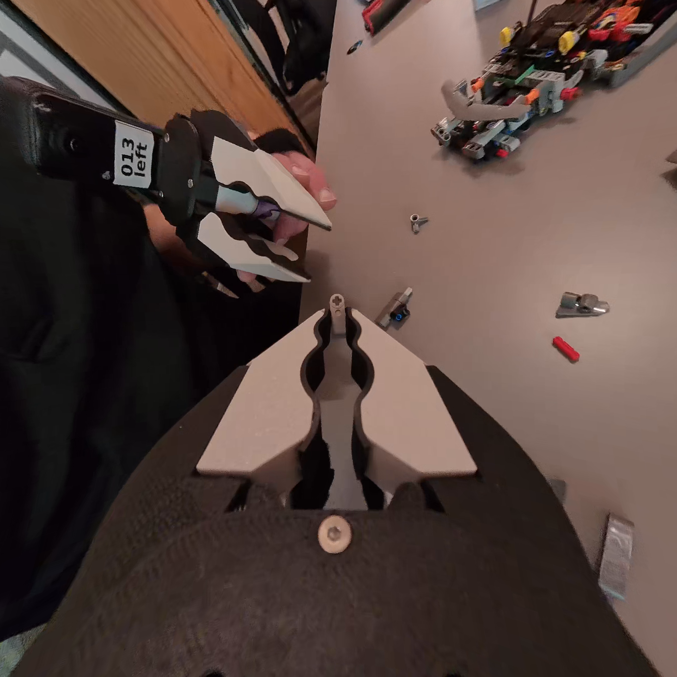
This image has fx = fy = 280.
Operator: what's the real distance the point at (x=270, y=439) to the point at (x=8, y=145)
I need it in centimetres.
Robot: Approximately 26.6 centimetres.
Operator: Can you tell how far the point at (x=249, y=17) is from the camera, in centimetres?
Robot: Approximately 149.3 centimetres.
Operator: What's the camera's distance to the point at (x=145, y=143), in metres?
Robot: Approximately 0.205 metres.
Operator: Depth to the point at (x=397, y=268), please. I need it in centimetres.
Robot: Approximately 26.1 centimetres.
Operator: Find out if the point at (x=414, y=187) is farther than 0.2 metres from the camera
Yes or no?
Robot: Yes.
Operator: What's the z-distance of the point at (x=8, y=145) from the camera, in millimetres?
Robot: Approximately 180 millimetres.
